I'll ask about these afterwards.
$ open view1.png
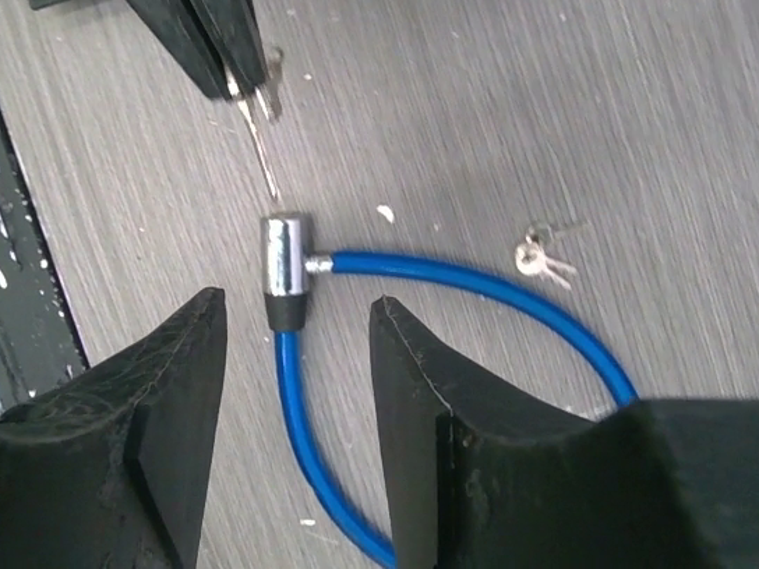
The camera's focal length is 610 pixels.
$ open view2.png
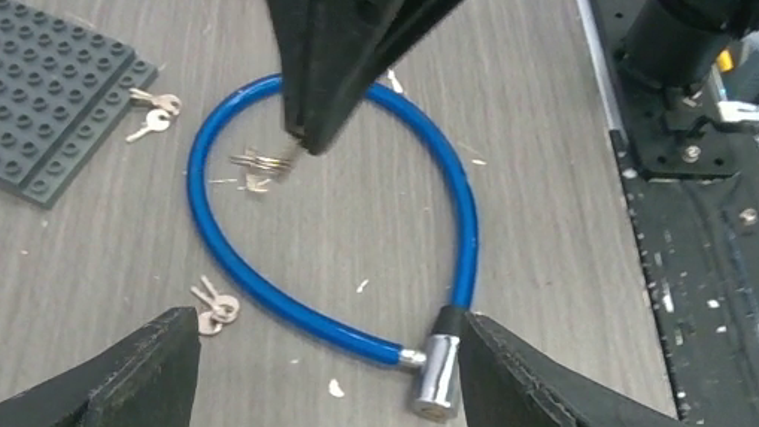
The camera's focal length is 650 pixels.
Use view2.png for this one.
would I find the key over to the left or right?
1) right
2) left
2
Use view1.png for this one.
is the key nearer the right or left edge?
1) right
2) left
1
